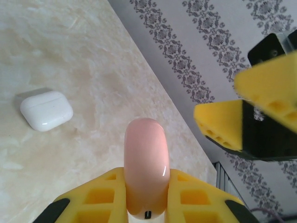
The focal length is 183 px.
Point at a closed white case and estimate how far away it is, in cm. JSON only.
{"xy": [46, 110], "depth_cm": 21.6}
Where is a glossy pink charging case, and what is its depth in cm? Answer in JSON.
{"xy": [145, 162], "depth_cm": 7.5}
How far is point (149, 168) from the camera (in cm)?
7.4
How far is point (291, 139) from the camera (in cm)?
16.0
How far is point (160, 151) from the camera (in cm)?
7.9
